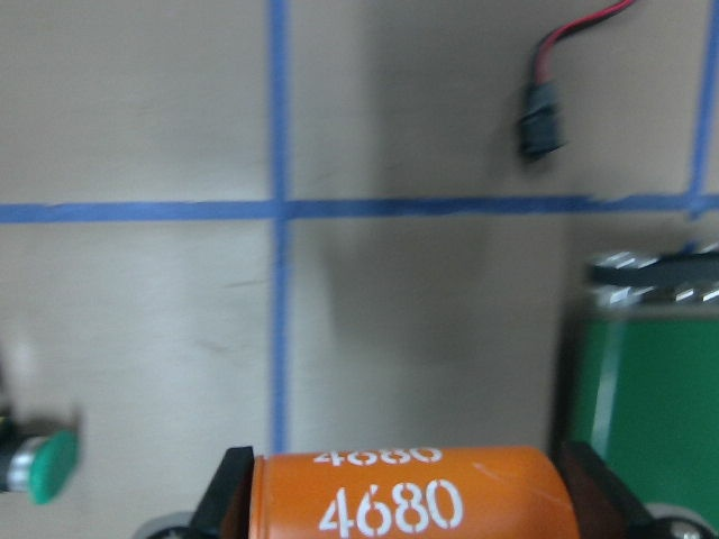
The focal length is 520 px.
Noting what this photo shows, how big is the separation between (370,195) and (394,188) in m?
0.01

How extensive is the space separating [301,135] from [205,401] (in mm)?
162

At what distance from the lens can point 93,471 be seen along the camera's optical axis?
307mm

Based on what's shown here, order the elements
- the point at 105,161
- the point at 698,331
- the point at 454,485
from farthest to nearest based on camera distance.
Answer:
1. the point at 105,161
2. the point at 698,331
3. the point at 454,485

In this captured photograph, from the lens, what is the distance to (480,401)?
0.32 meters

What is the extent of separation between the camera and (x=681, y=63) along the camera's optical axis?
0.29 m

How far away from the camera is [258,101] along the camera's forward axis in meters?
0.27

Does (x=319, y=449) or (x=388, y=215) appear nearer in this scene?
(x=388, y=215)

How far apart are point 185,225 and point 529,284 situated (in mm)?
197

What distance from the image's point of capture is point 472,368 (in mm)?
312

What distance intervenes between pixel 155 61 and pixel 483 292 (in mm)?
216

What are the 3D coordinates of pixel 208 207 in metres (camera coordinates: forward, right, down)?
(0.282, -0.083, -0.035)

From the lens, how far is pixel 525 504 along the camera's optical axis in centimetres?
13.0

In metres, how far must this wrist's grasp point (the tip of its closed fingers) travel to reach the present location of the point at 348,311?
0.14

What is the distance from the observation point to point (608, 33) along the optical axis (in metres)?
0.28

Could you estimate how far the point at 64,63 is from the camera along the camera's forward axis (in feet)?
0.86

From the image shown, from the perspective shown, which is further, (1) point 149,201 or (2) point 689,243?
(2) point 689,243

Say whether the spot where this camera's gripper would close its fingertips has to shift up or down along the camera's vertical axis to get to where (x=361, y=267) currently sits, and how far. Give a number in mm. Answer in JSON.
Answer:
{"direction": "up", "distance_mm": 60}

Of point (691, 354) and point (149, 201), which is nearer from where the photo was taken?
point (691, 354)

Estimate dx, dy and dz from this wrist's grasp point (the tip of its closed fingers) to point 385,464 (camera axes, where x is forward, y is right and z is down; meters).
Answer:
(-0.023, -0.006, -0.007)

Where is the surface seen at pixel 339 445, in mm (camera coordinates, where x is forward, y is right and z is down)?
(316, -14, 105)

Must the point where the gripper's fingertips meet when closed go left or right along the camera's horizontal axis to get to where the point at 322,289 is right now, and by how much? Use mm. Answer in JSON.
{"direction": "left", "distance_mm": 35}

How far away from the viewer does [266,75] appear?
0.890ft

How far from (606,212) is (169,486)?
0.998ft

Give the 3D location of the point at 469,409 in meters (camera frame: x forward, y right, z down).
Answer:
(0.317, 0.065, 0.084)

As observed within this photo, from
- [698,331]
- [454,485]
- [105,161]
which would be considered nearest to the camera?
[454,485]

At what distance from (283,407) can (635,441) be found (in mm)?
186
